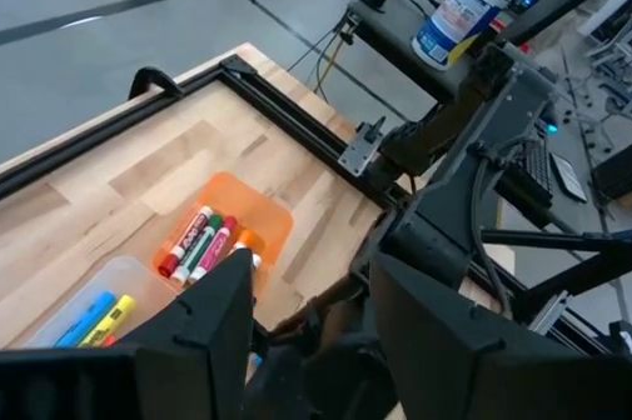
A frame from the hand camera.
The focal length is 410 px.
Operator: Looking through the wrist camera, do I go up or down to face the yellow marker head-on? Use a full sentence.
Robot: Pointing the TCP at the yellow marker means moving it in the image down.
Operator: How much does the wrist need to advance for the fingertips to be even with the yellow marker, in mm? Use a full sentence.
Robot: Ignoring sideways offset, the yellow marker is ahead of the fingertips along the gripper's pointing direction by 263 mm.
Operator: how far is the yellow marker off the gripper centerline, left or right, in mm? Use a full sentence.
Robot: I need to move sideways to line up with the yellow marker, and the move is 188 mm to the left.
